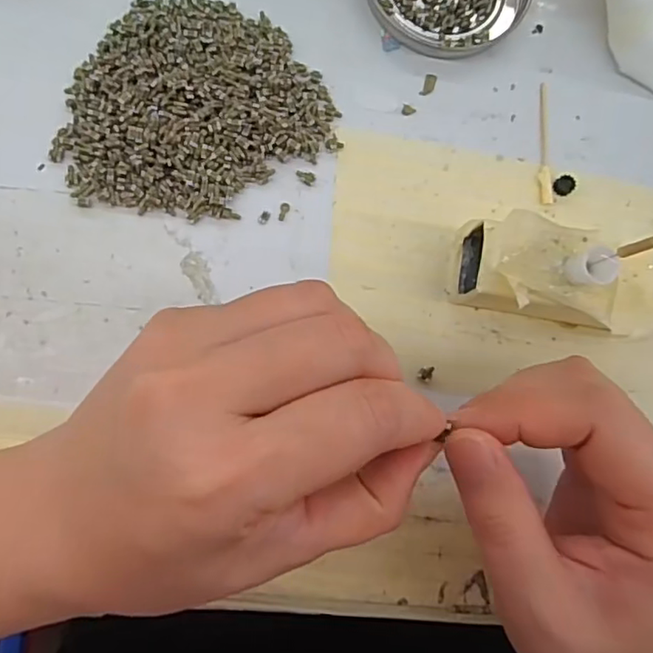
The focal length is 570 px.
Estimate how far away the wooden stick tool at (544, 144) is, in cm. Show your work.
Opposite edges: (540, 84), (546, 206)
Actual size parallel to the image plane ≈ 5.7 cm
Size in pixels = sqrt((546 - 540)^2 + (206 - 84)^2) = 122 px
Distance from the camera = focal length * actual size / size in pixels = 570 * 5.7 / 122 = 26.6 cm
